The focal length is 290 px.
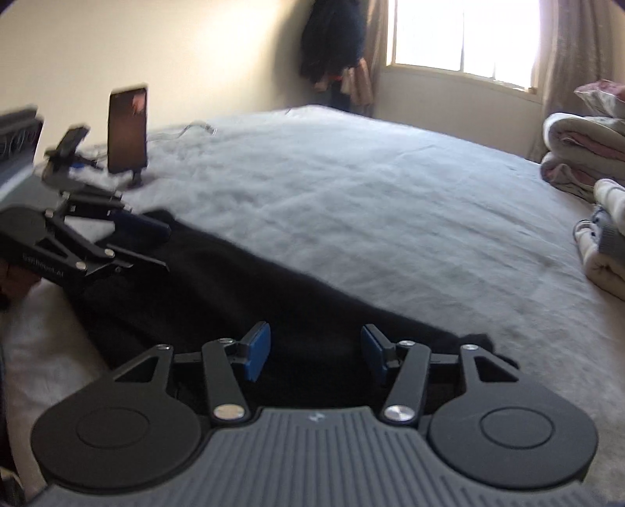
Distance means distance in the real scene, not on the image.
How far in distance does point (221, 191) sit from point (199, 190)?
0.037 m

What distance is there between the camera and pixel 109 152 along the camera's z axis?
391 millimetres

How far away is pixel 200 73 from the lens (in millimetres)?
1624

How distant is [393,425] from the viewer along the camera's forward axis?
52 mm

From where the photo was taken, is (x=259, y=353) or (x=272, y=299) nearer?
(x=259, y=353)

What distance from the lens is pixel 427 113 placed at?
7.289ft

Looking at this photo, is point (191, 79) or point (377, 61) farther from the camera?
point (377, 61)

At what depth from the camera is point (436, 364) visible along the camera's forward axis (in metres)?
0.082

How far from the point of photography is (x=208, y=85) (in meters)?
1.724

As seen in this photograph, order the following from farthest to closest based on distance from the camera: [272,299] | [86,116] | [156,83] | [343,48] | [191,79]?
[343,48]
[191,79]
[156,83]
[86,116]
[272,299]

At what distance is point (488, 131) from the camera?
6.418 feet

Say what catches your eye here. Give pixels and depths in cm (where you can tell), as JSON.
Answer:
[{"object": "small stand", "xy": [136, 177], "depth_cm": 46.3}, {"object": "thin cable", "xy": [209, 128]}]

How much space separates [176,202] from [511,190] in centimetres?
67.7

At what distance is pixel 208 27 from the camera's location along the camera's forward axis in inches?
57.62

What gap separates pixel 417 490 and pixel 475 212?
0.451 meters

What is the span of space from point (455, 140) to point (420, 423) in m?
1.413

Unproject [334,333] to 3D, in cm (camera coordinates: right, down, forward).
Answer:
(1.1, 3.9, 15.0)

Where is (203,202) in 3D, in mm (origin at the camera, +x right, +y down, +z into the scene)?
(-151, -76, 369)
